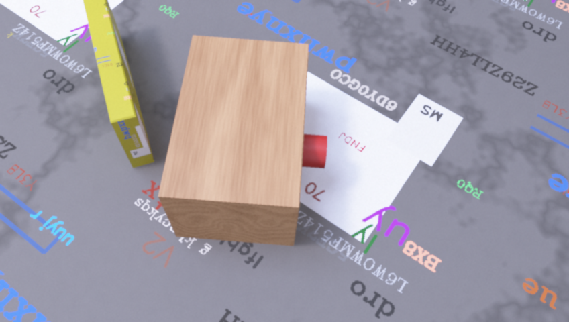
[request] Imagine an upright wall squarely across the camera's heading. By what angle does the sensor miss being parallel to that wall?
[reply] 61 deg.
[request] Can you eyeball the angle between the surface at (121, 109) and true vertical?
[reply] 90 deg.
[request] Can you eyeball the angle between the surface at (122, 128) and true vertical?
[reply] 0 deg.
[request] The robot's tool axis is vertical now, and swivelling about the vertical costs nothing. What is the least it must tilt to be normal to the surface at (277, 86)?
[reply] 0 deg.
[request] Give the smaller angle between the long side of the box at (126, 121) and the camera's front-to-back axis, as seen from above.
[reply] 23 deg.
